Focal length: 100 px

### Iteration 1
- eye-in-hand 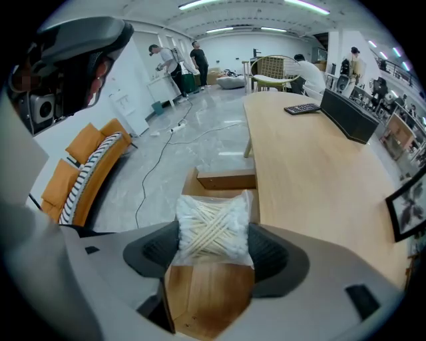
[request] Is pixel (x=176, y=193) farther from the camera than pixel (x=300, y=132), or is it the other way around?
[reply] pixel (x=176, y=193)
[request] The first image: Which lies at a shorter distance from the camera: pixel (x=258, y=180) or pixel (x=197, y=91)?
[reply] pixel (x=258, y=180)
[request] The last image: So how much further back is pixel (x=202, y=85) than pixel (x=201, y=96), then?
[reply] 1.09 m

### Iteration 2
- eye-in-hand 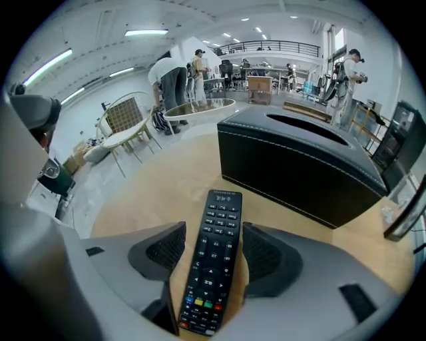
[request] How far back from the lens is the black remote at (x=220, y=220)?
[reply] 0.11 m
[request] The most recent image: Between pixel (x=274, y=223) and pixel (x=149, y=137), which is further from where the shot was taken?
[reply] pixel (x=149, y=137)

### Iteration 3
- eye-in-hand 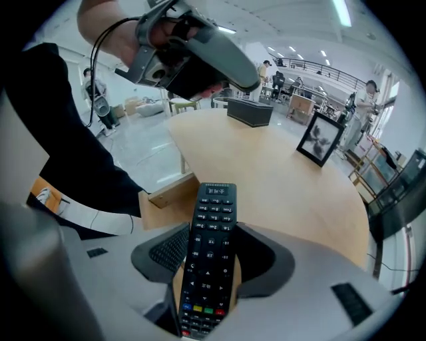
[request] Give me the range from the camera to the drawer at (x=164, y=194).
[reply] 0.24 m
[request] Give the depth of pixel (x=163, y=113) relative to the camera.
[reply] 2.34 m
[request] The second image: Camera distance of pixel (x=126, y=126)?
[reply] 1.14 m
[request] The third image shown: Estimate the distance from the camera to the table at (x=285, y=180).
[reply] 0.20 m
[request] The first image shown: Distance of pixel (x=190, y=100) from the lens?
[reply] 2.10 m
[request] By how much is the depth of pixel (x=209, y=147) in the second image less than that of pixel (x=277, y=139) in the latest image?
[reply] 0.09 m
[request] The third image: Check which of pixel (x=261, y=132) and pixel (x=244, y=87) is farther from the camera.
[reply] pixel (x=261, y=132)
